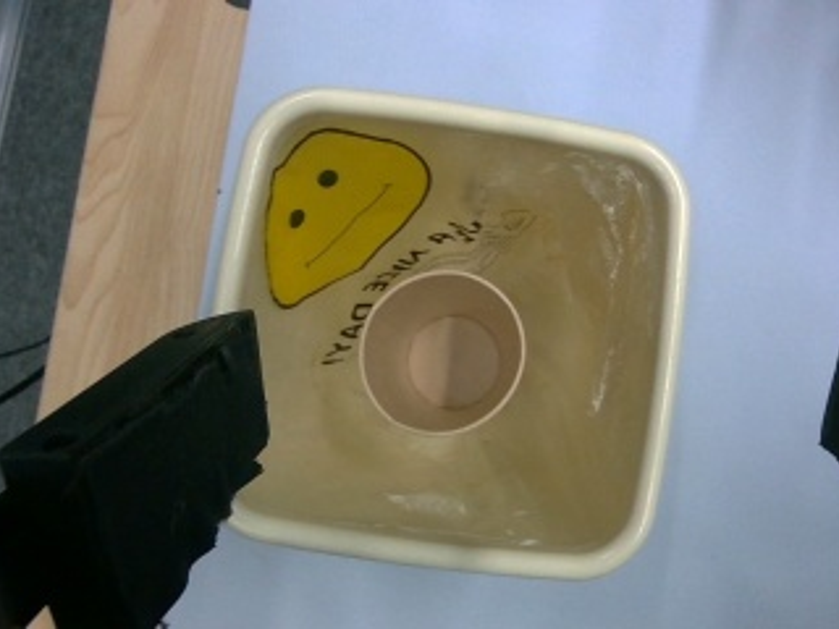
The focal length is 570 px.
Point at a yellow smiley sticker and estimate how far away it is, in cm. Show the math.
Position in the image: (350, 182)
Edge pixels: (267, 268), (394, 142)
Size in the image = √((394 − 267)² + (268 − 142)²) = 179 px
Physical size ≈ 7.0 cm
Distance from the camera = focal length × physical size / size in the image = 570 × 7.0 / 179 = 22.3 cm
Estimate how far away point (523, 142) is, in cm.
20.4
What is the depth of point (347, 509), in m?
0.209
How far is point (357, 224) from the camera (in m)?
0.251
